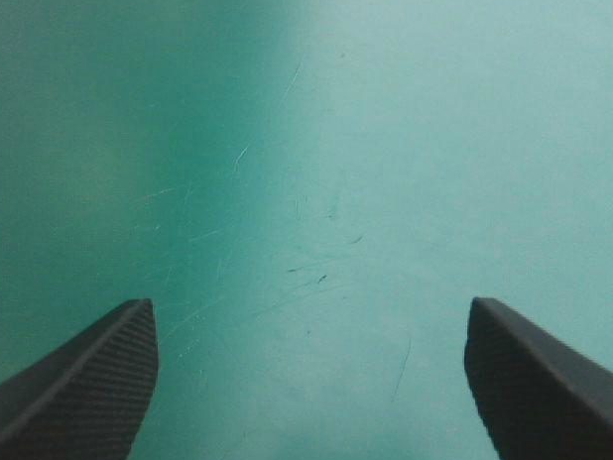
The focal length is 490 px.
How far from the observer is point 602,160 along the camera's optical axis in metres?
0.318

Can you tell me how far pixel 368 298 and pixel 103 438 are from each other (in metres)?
0.203

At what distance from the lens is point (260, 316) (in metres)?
0.283

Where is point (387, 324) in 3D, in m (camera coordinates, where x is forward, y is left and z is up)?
(0.278, -0.045, -0.053)

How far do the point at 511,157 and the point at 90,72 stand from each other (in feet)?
1.024

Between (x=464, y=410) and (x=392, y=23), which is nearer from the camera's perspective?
(x=464, y=410)

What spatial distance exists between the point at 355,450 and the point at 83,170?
245 mm

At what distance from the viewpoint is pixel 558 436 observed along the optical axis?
8.4 centimetres

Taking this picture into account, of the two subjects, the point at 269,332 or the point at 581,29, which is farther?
the point at 581,29

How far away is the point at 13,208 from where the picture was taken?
1.055ft

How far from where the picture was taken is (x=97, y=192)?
32.4 cm

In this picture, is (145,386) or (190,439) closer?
(145,386)

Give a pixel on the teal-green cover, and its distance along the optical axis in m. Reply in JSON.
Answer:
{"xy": [304, 137], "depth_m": 0.337}

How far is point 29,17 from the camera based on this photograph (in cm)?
40.2

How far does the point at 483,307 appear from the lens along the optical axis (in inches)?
4.42

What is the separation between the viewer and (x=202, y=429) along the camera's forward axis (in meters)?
0.259

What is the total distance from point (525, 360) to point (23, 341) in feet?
0.914

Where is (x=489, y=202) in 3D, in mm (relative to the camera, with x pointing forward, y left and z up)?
(309, -114, 17)
